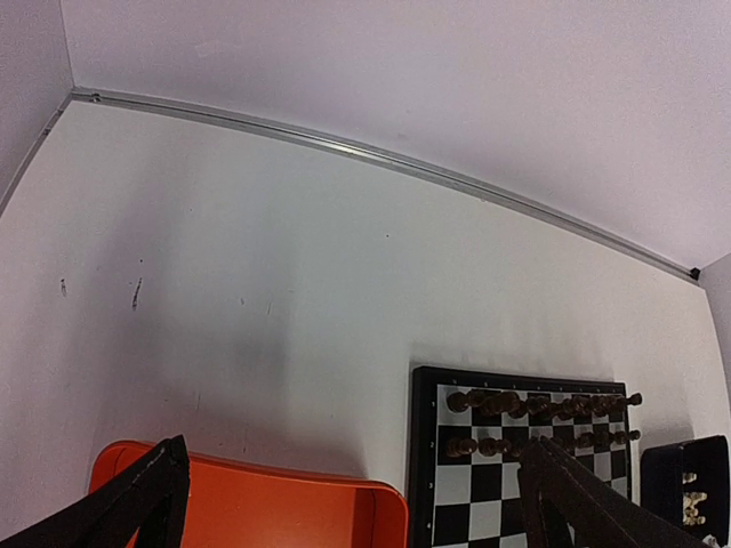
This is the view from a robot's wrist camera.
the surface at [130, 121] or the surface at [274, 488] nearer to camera The surface at [274, 488].
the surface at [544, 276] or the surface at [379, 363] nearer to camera The surface at [379, 363].
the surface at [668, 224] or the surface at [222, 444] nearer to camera The surface at [222, 444].
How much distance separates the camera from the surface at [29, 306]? 0.22 m.
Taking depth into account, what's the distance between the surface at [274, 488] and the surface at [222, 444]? 0.05 m.
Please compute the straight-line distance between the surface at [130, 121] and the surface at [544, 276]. 0.47 m.
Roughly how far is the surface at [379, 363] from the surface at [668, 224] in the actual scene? 0.57 m.
